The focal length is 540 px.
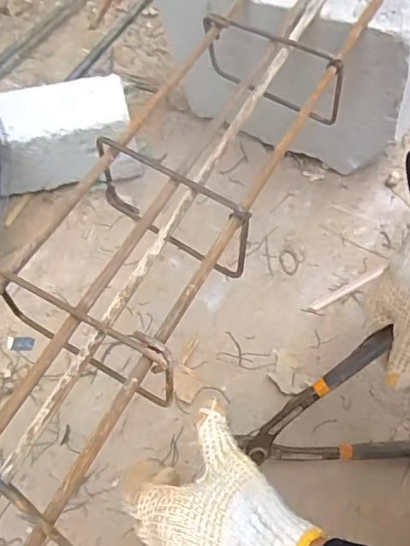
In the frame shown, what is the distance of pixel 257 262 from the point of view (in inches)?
24.20

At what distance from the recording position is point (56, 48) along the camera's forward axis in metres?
0.829

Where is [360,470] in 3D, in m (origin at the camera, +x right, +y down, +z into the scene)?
(0.146, 0.186, 0.477)

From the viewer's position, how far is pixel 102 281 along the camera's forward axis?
1.181ft

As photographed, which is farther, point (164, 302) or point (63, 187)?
point (63, 187)

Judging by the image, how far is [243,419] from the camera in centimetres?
50.8

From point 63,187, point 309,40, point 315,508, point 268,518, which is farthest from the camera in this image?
point 63,187

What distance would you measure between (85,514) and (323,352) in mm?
279

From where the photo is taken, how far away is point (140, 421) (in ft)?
1.665

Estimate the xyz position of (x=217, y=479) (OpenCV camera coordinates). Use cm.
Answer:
(0.8, 13.4, 33.4)

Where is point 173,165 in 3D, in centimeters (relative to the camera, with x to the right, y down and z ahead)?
(-3.8, -13.3, 70.9)

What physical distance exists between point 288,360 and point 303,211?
0.199 meters

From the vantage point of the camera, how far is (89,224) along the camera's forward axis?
25.84 inches

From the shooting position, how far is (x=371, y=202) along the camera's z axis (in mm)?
646

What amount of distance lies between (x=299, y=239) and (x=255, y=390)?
19.5cm

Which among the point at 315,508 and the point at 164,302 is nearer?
the point at 315,508

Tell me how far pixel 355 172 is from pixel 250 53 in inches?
7.37

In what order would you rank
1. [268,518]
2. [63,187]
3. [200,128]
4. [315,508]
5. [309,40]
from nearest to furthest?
[268,518]
[315,508]
[309,40]
[63,187]
[200,128]

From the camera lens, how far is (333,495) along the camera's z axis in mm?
464

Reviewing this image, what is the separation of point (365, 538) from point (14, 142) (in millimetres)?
528

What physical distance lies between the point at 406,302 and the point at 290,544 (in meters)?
0.189

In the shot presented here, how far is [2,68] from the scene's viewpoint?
0.808 m

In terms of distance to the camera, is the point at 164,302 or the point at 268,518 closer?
the point at 268,518
